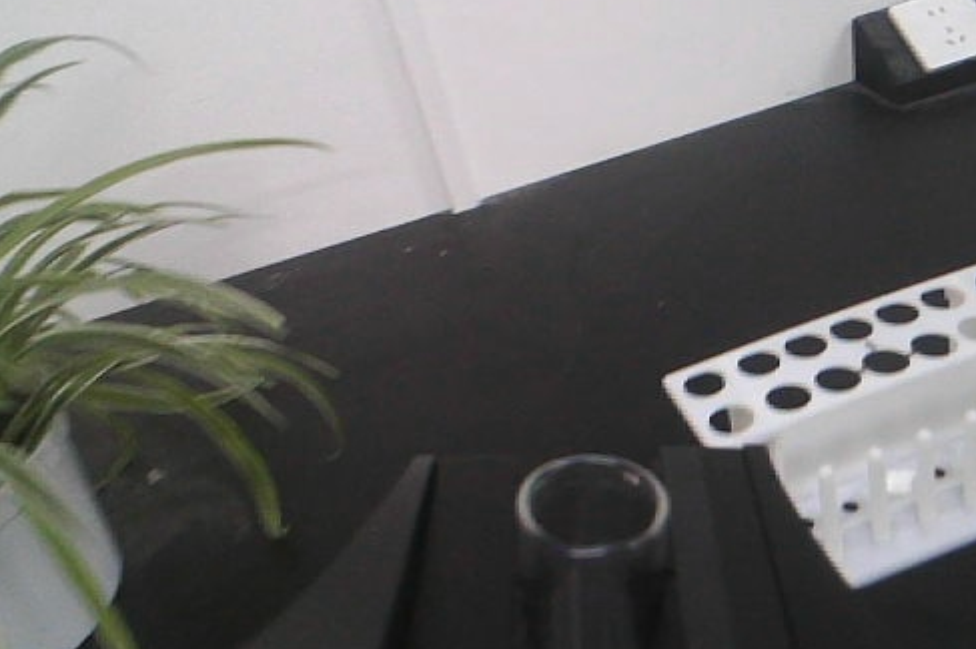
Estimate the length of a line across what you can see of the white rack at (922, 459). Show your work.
Actual size ≈ 13.5 cm
Opposite edges: (863, 303), (956, 546)
Size in the image = √((956 − 863)² + (546 − 303)²) = 260 px
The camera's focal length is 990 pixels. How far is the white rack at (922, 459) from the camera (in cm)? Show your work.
Depth = focal length × actual size ÷ size in the image = 990 × 13.5 ÷ 260 = 51.4 cm
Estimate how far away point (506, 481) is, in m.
0.116
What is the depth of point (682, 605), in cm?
9.4
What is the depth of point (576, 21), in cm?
92.3
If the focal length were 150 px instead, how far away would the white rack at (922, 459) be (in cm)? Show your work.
Depth = focal length × actual size ÷ size in the image = 150 × 13.5 ÷ 260 = 7.8 cm
